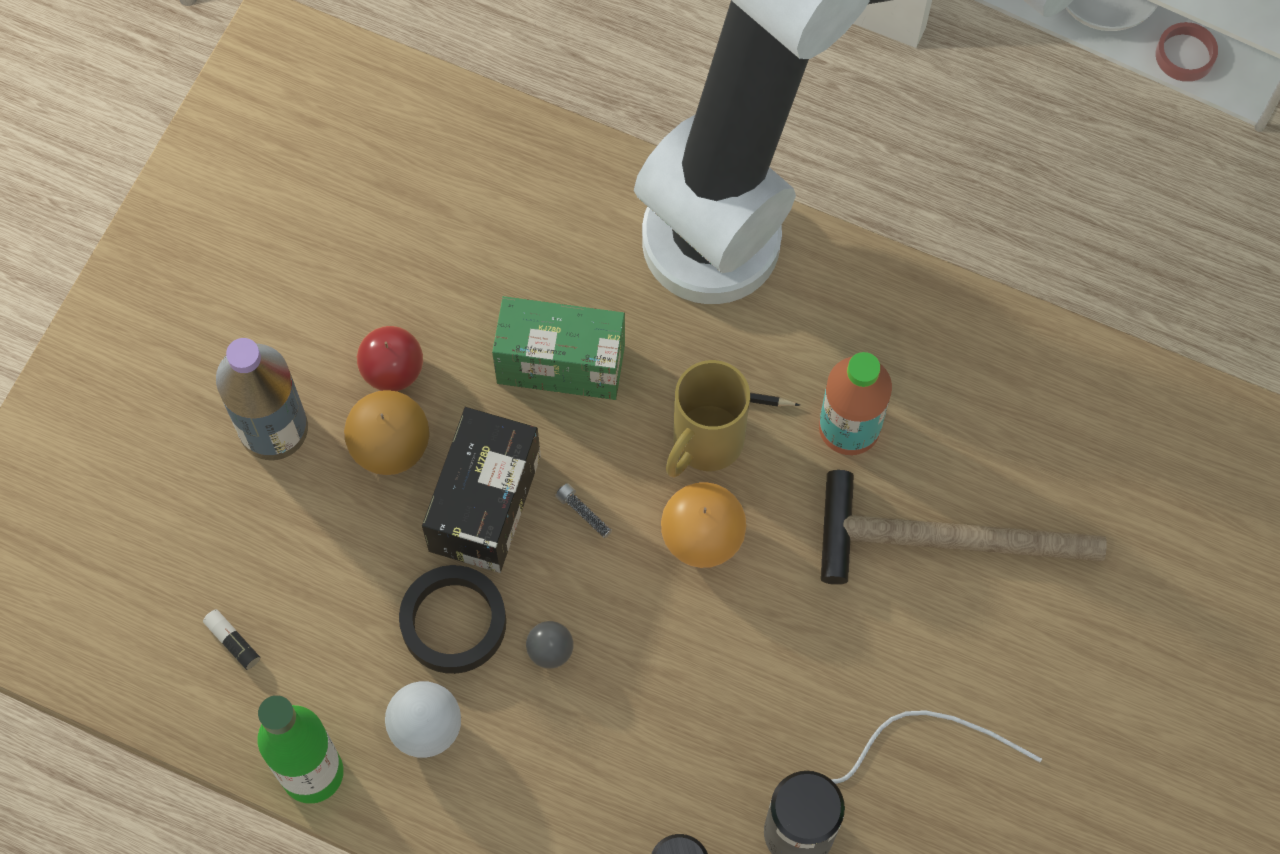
Which is nearest the camera out of pixel [701, 75] and pixel [570, 375]?
A) pixel [570, 375]
B) pixel [701, 75]
A
Which is closer to the camera if you compare pixel [1154, 92] and the bottle at [855, 404]?
A) pixel [1154, 92]
B) the bottle at [855, 404]
B
The ball at [423, 719]: less than 5 ft from camera?
A) Yes
B) No
B
